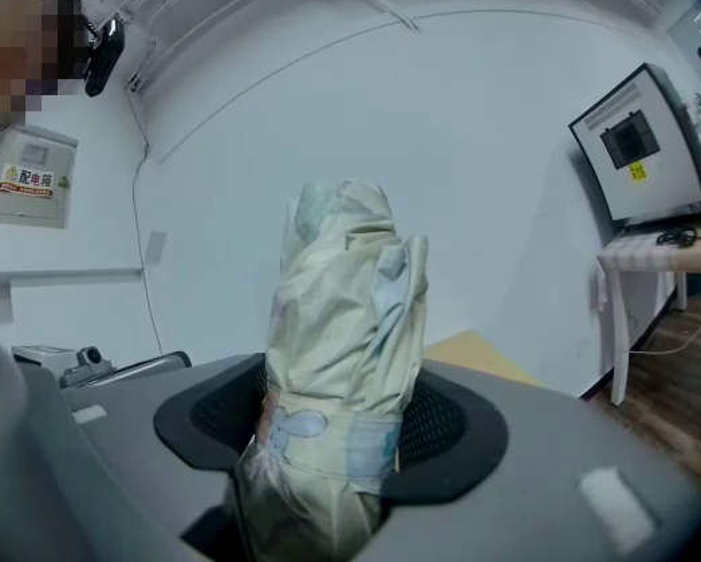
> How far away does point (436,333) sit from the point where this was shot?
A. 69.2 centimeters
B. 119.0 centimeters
A.
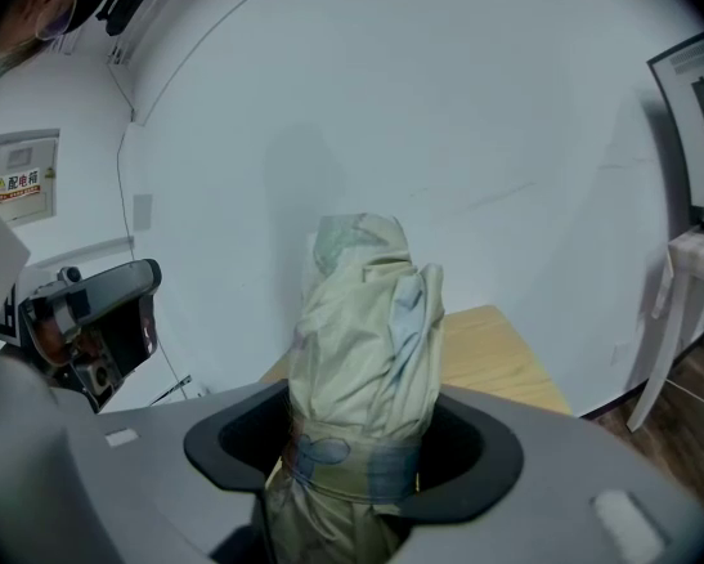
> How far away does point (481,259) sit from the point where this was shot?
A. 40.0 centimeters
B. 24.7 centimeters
A.
